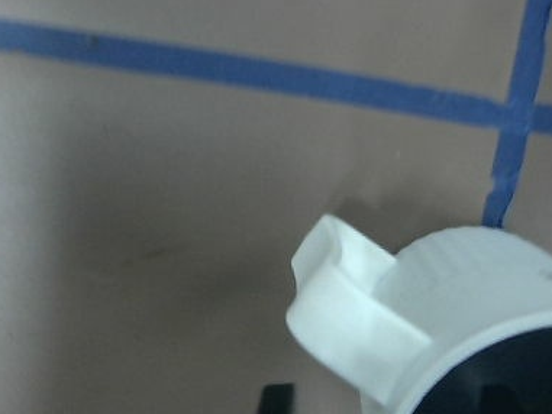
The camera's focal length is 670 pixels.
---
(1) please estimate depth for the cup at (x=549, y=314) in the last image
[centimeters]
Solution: 13.7 cm.
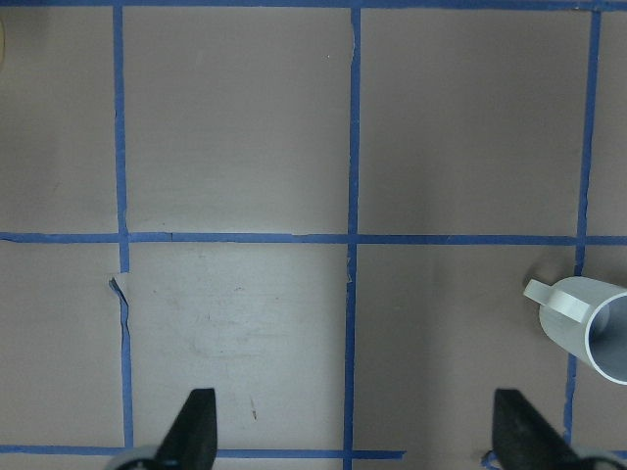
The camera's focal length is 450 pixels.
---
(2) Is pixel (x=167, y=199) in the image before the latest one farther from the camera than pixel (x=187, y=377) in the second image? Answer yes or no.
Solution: No.
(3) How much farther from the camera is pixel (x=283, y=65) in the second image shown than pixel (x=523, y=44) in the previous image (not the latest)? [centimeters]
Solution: 25.3 cm.
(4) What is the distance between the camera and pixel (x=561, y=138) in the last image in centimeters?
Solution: 46.8 cm.
